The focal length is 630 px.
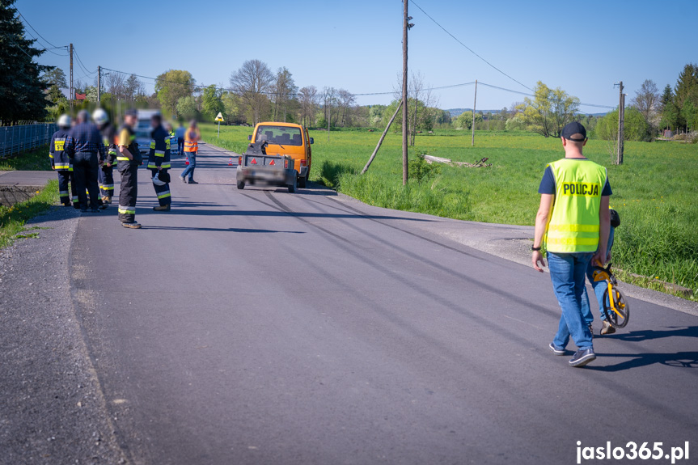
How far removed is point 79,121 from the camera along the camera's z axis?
1201 centimetres

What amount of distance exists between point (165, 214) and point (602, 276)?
370 inches

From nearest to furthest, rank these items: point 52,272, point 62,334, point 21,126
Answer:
point 62,334 → point 52,272 → point 21,126

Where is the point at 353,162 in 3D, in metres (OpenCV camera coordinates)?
(0.29, -4.13, 37.12)

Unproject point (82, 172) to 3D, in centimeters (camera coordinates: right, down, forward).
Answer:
(-525, -118, 1234)

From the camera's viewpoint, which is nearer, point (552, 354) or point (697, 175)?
point (552, 354)

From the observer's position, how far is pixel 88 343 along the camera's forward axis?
5051 millimetres

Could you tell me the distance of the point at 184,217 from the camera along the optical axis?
12484mm

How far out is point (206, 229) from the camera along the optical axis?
11.3 meters

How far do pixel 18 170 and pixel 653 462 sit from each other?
87.3 feet

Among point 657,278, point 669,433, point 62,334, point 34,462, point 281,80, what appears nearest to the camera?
point 34,462

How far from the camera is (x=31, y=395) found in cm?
407

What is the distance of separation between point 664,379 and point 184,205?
11.8 m

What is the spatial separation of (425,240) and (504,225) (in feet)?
11.5

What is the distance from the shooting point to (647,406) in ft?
14.1

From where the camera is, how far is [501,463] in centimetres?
344

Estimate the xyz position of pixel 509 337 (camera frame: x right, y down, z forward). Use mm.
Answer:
(1467, 963, 5727)

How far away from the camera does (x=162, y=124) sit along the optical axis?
1049 centimetres

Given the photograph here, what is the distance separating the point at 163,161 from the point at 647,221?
9.43 metres

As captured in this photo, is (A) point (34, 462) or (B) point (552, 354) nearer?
(A) point (34, 462)

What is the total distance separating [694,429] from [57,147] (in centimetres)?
1253

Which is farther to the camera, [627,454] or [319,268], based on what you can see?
[319,268]

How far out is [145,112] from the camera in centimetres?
941
